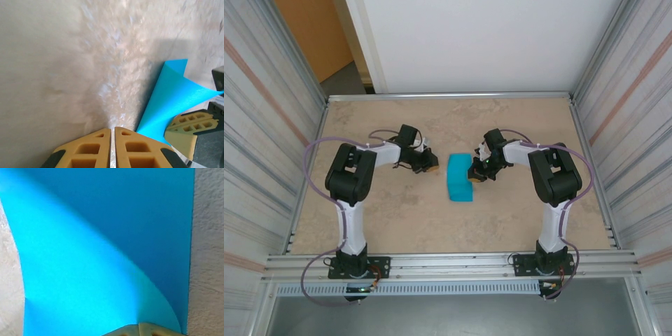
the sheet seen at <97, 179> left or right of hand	Left
